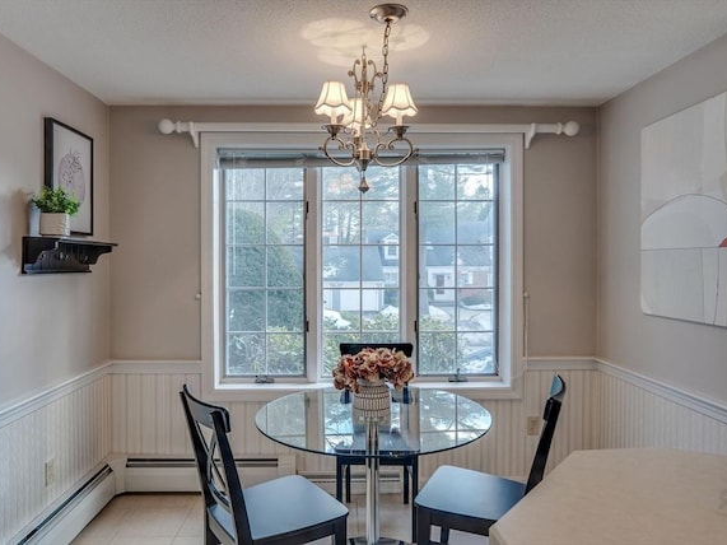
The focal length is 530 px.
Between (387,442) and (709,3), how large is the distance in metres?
1.98

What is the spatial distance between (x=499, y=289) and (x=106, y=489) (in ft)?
8.54

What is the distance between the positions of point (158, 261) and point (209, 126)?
33.8 inches

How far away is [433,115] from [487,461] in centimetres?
212

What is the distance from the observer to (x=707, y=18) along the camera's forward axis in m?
2.08

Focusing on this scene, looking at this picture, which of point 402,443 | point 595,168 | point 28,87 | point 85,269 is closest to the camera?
point 402,443

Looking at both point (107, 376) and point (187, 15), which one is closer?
point (187, 15)

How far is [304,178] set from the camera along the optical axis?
130 inches

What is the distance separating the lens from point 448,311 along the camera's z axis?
11.1 ft

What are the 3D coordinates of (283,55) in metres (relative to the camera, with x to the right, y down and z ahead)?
(-0.37, -0.99, 2.40)

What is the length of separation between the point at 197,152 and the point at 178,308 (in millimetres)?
949

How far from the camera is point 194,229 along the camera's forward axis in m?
3.16

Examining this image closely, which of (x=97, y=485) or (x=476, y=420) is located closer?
(x=476, y=420)

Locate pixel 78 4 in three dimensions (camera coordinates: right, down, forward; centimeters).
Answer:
(-104, -98, 190)

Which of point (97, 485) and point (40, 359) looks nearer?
point (40, 359)

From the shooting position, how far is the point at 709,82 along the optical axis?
7.58ft

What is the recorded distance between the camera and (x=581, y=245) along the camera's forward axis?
10.7 ft

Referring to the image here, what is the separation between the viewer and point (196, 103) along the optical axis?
3.12 metres

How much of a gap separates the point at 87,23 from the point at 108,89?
86cm

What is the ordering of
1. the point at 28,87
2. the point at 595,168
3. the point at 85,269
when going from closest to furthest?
the point at 28,87, the point at 85,269, the point at 595,168

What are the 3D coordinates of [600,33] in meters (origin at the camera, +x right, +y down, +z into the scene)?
(0.97, -0.98, 2.22)

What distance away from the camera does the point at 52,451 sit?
8.27 ft

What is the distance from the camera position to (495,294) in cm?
338
